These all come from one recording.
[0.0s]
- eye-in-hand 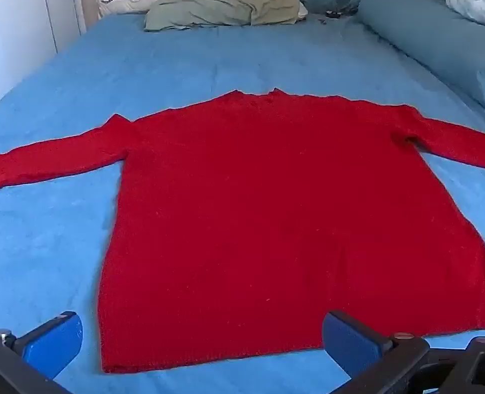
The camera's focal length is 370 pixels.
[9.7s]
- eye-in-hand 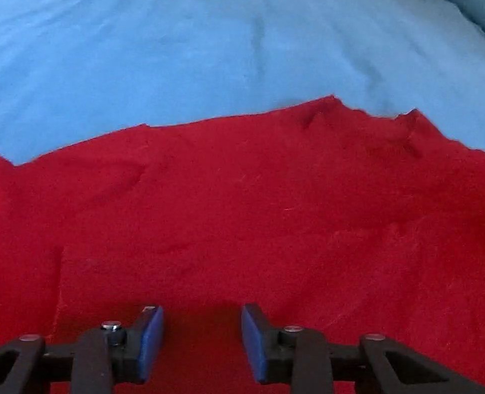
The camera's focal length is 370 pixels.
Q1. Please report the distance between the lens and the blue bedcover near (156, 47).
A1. roughly 33.7 cm

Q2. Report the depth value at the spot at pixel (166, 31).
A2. roughly 37.0 cm

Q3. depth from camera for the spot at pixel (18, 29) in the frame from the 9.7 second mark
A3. roughly 35.5 cm

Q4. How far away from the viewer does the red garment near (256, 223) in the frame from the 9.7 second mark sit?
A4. roughly 19.2 cm

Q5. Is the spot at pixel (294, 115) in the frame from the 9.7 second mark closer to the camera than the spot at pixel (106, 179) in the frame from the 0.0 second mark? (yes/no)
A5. yes

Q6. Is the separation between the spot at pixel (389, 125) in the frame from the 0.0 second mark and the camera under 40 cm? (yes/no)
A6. no

